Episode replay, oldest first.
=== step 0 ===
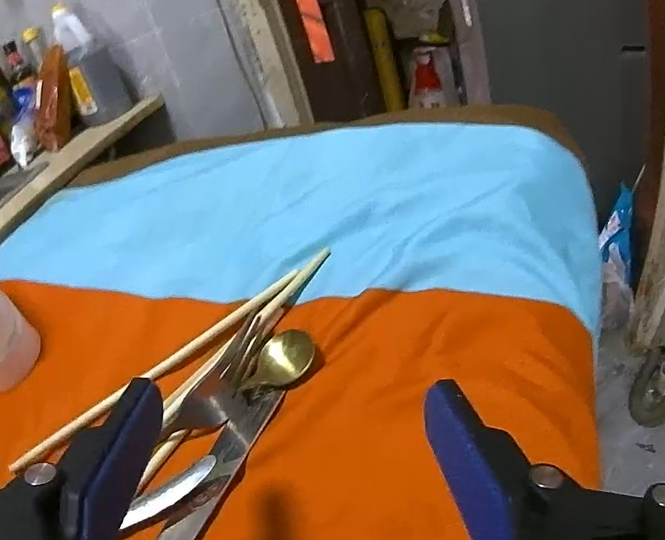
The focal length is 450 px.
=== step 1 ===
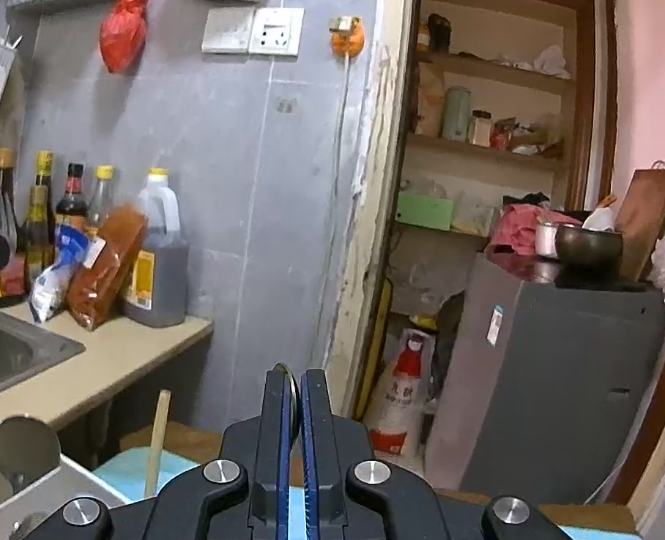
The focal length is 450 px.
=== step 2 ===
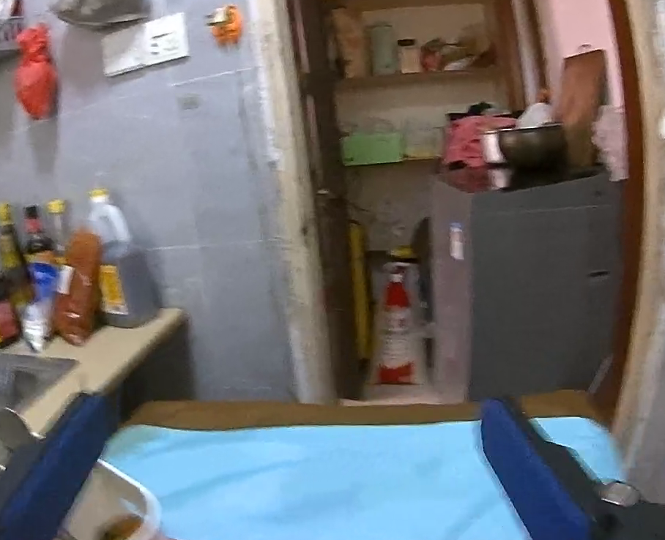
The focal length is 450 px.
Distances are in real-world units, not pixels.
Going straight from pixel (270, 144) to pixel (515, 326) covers 82.3 cm.
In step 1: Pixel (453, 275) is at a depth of 193.6 cm.
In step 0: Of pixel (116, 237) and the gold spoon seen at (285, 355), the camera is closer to the gold spoon seen at (285, 355).
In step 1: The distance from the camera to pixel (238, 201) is 73.2 cm.
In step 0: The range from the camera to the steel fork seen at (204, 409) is 18.9 cm.
